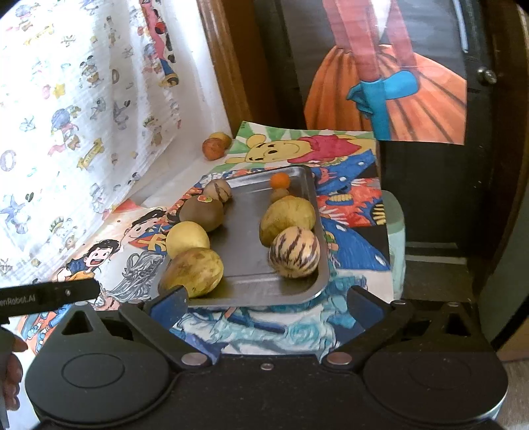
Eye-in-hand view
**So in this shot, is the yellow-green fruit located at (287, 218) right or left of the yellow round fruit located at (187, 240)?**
right

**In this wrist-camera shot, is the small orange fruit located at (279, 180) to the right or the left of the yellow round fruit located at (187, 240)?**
right

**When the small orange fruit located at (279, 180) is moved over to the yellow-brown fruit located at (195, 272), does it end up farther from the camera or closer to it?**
closer

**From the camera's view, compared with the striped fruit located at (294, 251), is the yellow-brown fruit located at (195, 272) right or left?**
left

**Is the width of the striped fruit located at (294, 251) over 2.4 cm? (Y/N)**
Y

